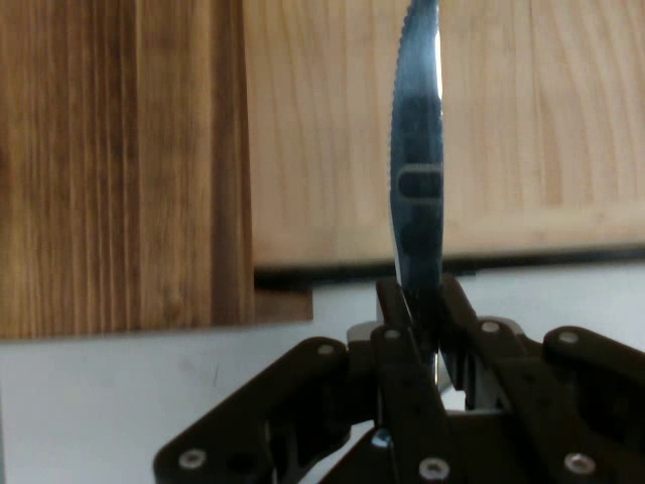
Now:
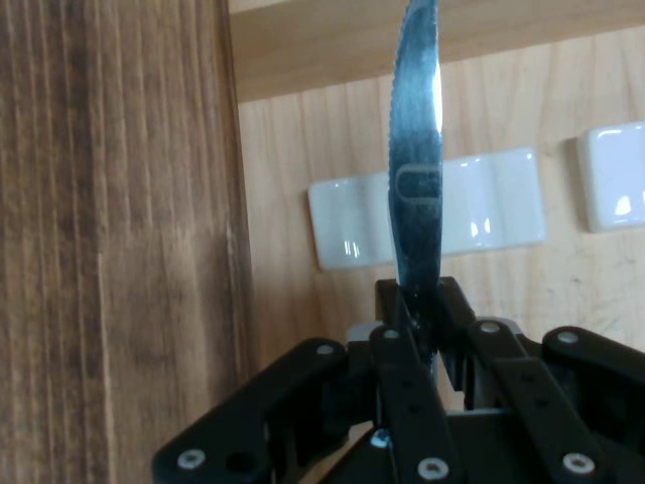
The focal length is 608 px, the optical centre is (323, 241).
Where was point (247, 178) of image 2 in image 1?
out of view
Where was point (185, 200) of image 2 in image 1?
out of view
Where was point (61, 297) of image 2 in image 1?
out of view
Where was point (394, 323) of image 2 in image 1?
on the gripper
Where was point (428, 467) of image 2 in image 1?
on the gripper
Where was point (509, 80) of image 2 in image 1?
out of view
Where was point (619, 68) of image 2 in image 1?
out of view
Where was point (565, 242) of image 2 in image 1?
out of view
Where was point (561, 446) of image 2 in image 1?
on the gripper
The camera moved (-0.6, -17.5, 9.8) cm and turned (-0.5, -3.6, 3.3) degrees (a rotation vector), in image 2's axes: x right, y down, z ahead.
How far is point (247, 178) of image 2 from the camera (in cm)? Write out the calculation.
Same point in image 1: out of view, so can't triangulate
Depth by eye ≈ 31.4 cm
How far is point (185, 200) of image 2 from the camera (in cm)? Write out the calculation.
Same point in image 1: out of view, so can't triangulate
Depth by eye ≈ 20.4 cm
